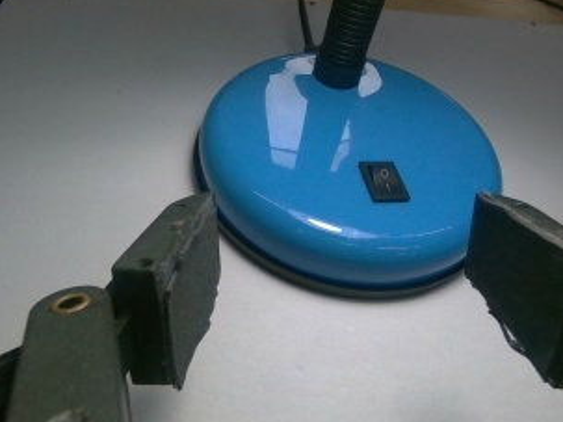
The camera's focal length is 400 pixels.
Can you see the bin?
No
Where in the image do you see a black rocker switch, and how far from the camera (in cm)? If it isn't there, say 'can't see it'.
x=383, y=177, 15.8 cm
